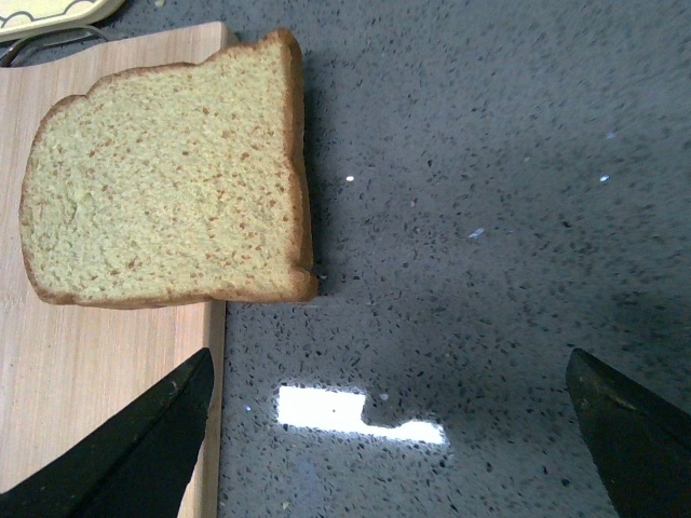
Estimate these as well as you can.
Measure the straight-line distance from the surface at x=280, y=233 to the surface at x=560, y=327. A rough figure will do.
roughly 110 mm

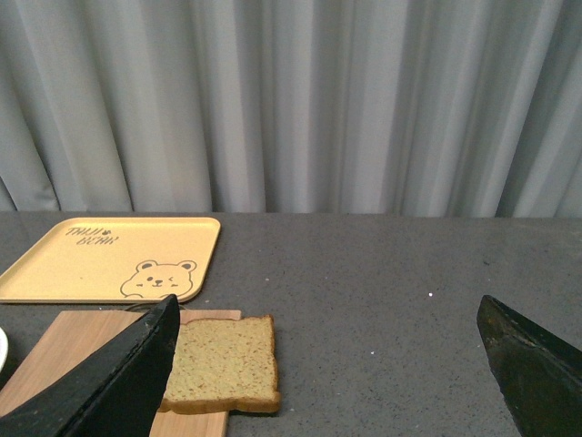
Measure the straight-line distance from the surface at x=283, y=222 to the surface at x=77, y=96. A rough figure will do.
roughly 423 mm

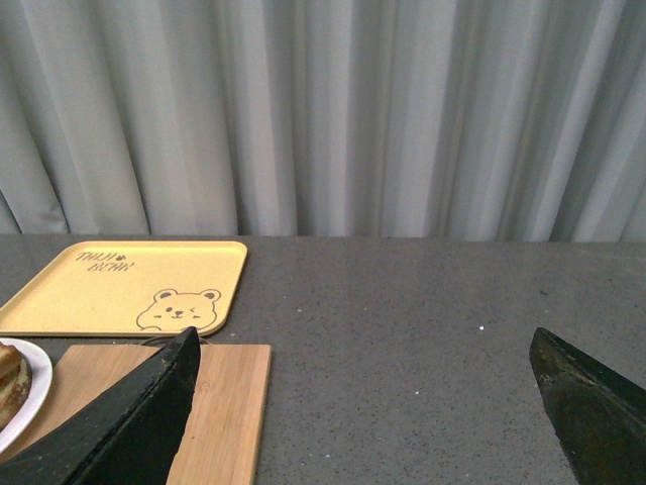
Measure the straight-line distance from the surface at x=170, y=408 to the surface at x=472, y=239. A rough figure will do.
roughly 728 mm

